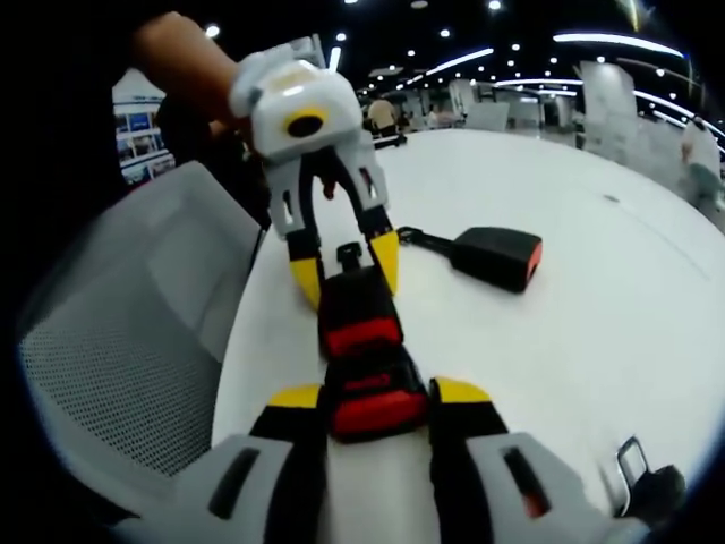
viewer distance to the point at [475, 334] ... 6 in
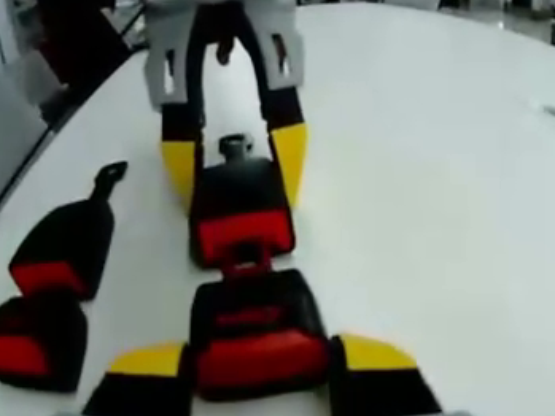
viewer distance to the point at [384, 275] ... 6 in
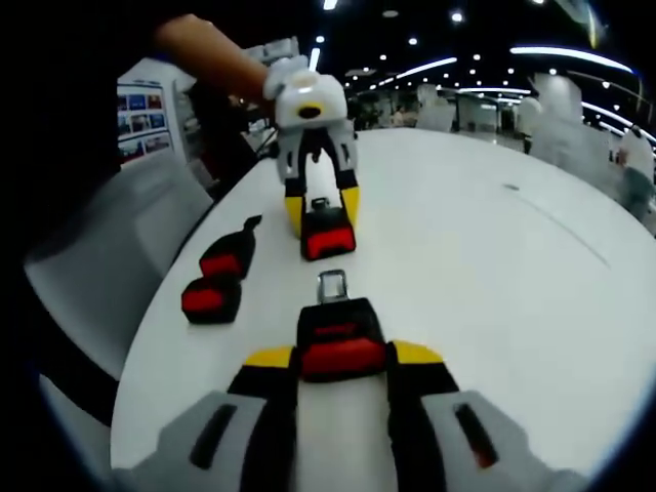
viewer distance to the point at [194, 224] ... 15 in
